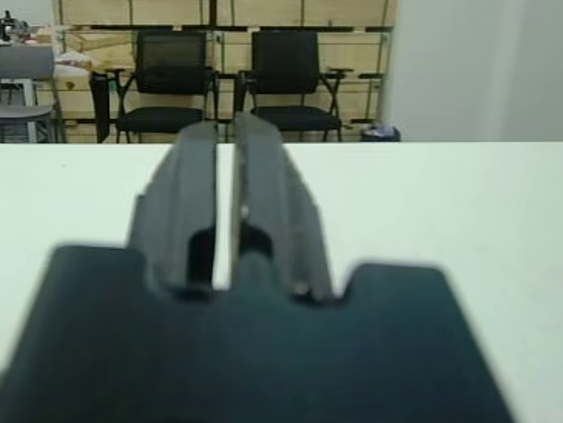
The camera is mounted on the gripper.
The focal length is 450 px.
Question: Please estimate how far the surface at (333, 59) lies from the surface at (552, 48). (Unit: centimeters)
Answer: 138.6 cm.

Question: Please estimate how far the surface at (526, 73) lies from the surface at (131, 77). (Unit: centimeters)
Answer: 258.0 cm.

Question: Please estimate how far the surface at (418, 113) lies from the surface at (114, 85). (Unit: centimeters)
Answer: 210.3 cm.

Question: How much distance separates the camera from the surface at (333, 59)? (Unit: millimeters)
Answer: 3363 mm.

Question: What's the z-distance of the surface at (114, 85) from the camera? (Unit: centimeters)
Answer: 259.6 cm.

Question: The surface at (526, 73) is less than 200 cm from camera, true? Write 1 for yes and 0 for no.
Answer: 0

